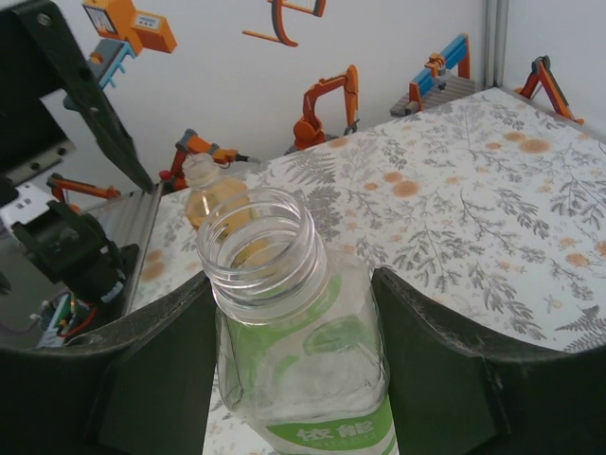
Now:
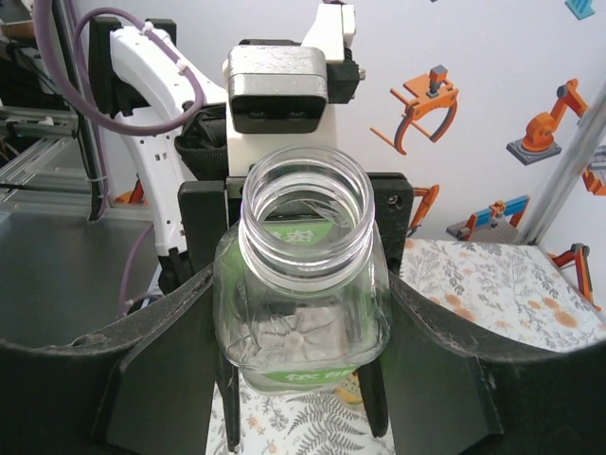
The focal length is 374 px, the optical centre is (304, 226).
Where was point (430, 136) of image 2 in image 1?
[312, 12]
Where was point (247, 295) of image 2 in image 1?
moved
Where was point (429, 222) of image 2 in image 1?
[366, 112]
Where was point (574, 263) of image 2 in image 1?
[540, 84]
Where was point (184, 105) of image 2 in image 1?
out of view
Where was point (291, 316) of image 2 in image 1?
moved
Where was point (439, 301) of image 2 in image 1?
[377, 184]
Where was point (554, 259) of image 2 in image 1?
[521, 92]
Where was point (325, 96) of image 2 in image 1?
moved
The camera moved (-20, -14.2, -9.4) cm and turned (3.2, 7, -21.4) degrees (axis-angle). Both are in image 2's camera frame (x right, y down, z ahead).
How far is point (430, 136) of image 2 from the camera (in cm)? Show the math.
In image 1: (312, 12)
Lens distortion: small
With the camera's turn undone = (312, 12) rotated by (-3.2, -7, 21.4) degrees = (339, 49)
Shift in x = 339 - 430 = -91 px
Pixels from centre = 339 - 304 = 35 px
Depth = (focal length * move right - pixels from centre * move ahead) / shift = (374 * (-20) - 35 * (-9.4)) / (-91) = (-7480 - (-329)) / (-91) = -7151 / (-91) = 78.6 cm
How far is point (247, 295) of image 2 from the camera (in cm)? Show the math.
In image 1: it moved, so can't triangulate
Depth ~ 12.0 cm
